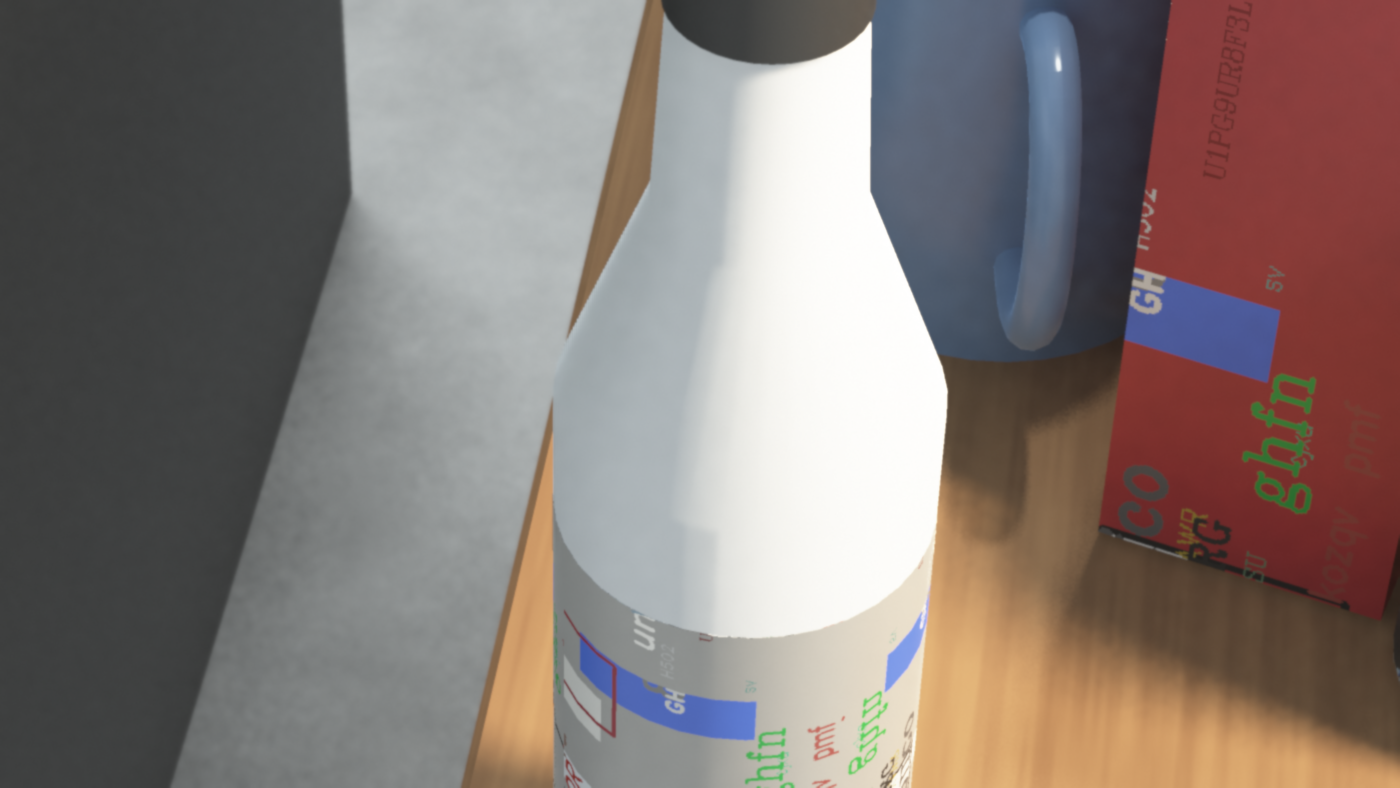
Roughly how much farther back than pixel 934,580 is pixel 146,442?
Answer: 92.6 centimetres behind.
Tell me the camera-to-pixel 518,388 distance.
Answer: 200.5 centimetres, roughly.
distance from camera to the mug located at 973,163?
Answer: Around 75.8 centimetres.
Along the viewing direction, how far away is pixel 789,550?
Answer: Roughly 56.9 centimetres.
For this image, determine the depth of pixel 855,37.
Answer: About 52.8 centimetres from the camera.
